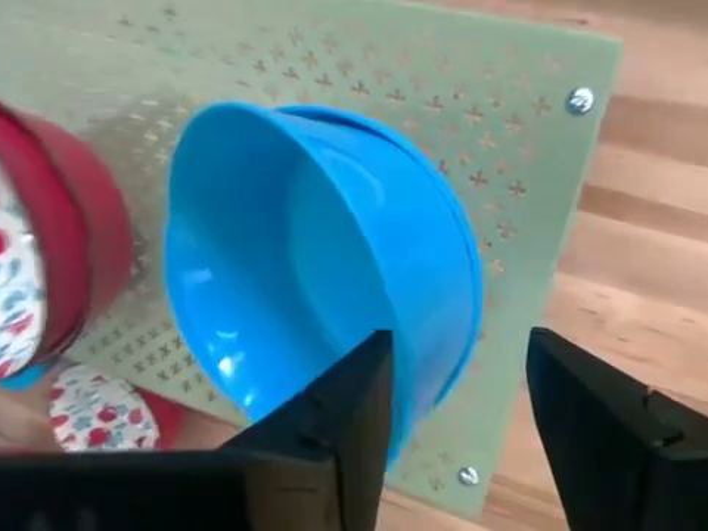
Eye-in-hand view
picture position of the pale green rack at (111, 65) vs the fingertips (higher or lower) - Higher.
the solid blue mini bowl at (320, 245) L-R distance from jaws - 5.1 centimeters to the left.
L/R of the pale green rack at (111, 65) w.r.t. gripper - Left.
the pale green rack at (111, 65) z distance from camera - 22.3 centimeters.
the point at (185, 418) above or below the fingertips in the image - Below.
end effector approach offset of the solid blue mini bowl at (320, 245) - 8.7 centimeters.
